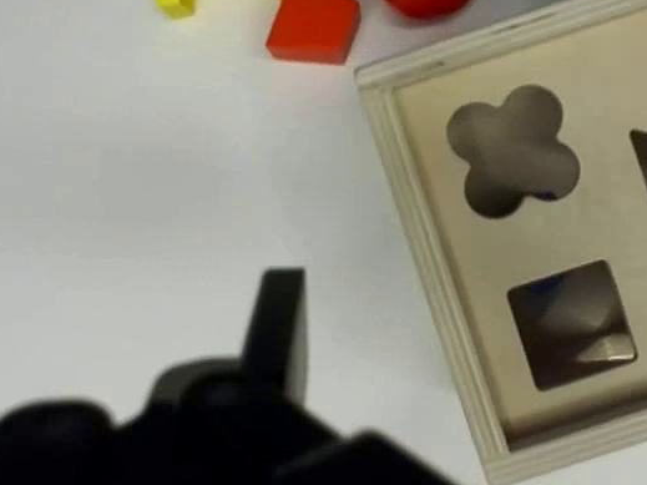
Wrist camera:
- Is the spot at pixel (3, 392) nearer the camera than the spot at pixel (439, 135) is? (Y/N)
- N
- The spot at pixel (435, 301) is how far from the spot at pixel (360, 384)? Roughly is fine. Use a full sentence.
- A string stretched from the spot at pixel (360, 384) to the spot at pixel (435, 301) would measure 5 in.
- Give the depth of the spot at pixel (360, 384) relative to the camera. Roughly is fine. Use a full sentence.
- The image puts the spot at pixel (360, 384) at a depth of 17 in.
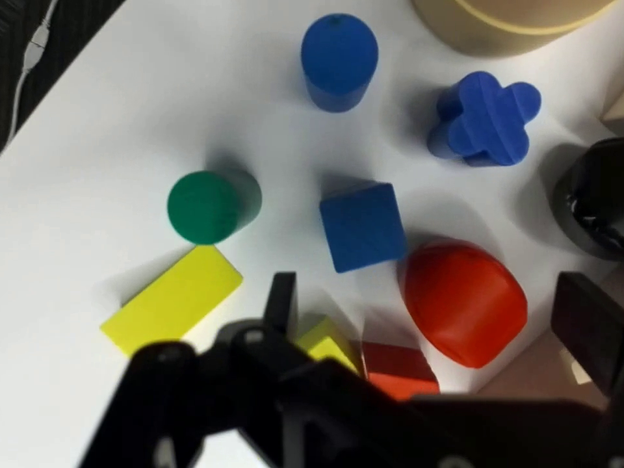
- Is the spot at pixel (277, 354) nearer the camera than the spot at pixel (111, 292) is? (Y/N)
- Y
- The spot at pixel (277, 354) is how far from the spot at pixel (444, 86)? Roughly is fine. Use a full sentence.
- A string stretched from the spot at pixel (444, 86) to the spot at pixel (277, 354) would measure 7 in.
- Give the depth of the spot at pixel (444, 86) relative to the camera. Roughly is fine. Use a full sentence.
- The image puts the spot at pixel (444, 86) at a depth of 9 in.
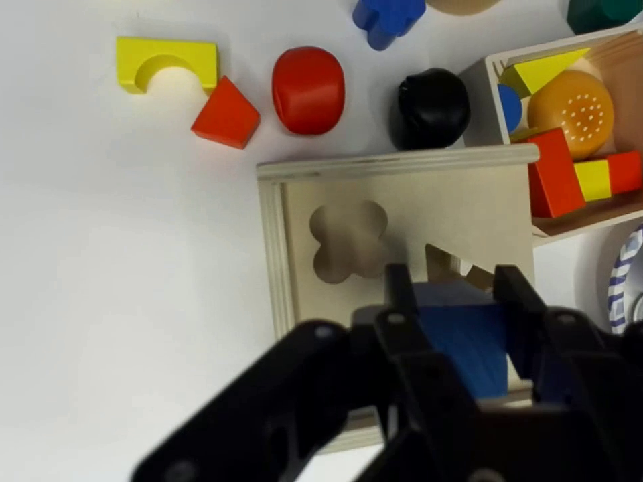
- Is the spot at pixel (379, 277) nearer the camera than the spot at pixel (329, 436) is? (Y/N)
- N
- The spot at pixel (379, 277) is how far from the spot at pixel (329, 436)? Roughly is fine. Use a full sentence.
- A string stretched from the spot at pixel (329, 436) to the spot at pixel (379, 277) would measure 5 in.
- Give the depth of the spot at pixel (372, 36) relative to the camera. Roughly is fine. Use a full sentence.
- The image puts the spot at pixel (372, 36) at a depth of 14 in.
